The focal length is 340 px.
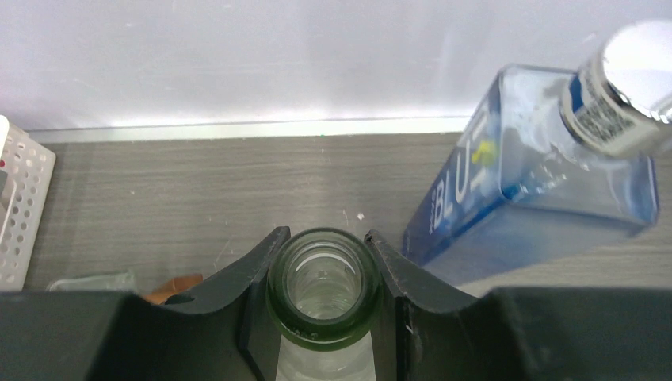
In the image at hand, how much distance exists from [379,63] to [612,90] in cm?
28.9

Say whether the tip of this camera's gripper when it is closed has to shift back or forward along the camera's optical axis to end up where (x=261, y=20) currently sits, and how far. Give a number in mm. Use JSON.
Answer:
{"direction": "forward", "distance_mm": 154}

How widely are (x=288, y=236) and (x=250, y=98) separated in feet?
1.045

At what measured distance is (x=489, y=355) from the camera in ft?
0.125

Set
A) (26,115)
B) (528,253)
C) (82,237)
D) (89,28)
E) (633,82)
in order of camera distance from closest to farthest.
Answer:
(633,82), (528,253), (89,28), (82,237), (26,115)

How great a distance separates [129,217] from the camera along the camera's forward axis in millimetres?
416

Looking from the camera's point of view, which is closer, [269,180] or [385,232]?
[385,232]

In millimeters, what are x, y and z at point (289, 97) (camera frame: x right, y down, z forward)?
(-51, -117, 412)

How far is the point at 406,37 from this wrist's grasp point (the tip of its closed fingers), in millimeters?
252

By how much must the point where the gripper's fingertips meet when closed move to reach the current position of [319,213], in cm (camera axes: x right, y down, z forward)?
(-1.1, 0.4, 25.5)

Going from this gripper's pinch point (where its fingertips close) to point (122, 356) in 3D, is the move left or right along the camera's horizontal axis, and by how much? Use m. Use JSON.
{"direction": "left", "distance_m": 0.020}

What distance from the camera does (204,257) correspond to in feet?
1.295

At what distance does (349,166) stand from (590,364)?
1.299 ft

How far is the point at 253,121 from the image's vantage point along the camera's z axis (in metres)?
0.451

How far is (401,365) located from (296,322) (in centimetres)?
4.3

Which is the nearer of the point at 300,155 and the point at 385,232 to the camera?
the point at 385,232

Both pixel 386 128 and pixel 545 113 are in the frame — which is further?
pixel 386 128

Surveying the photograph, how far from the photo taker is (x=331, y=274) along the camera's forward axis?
119 mm

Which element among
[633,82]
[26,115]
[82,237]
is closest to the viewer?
[633,82]

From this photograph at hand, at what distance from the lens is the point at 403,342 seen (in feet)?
0.218

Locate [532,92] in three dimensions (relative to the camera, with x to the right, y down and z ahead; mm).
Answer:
(74, -38, 125)

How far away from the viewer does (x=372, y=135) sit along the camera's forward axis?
1.427ft

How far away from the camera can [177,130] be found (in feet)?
1.492

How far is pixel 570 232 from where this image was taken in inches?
5.14

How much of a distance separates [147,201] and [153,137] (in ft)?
0.297

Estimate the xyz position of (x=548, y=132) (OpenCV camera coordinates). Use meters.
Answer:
(0.073, -0.021, 0.115)
